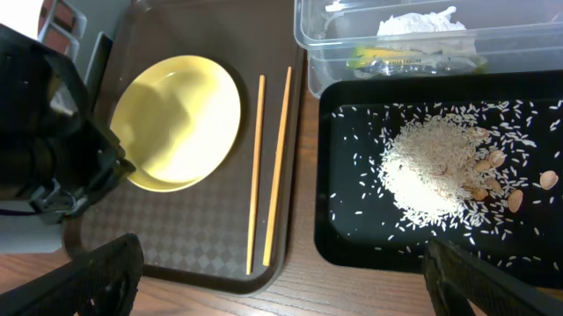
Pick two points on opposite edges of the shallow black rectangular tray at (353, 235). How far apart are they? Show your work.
True size ≈ 20.9 cm
Edges: (318, 179), (537, 179)
Apparent size = 537 − 318 = 219 px
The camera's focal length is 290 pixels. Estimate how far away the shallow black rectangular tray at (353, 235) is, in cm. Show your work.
Distance from the camera = focal length × true size / apparent size = 290 × 20.9 / 219 = 27.7 cm
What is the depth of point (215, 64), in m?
0.377
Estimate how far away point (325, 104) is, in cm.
32.1
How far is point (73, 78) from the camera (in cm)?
21.4
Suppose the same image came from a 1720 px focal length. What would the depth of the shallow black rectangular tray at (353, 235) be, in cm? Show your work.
Distance from the camera = focal length × true size / apparent size = 1720 × 20.9 / 219 = 164.1 cm
